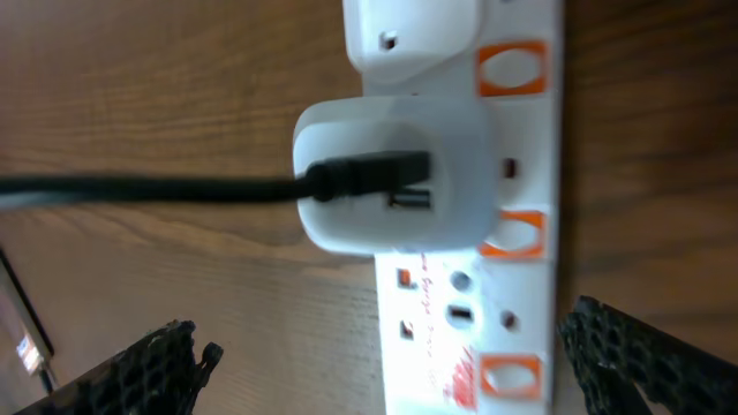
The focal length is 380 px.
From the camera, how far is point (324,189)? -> 7.1 centimetres
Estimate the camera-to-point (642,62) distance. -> 11.9 centimetres
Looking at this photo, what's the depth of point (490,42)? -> 11.4 centimetres
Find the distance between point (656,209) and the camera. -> 12.5 centimetres
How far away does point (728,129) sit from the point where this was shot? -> 11.2 centimetres
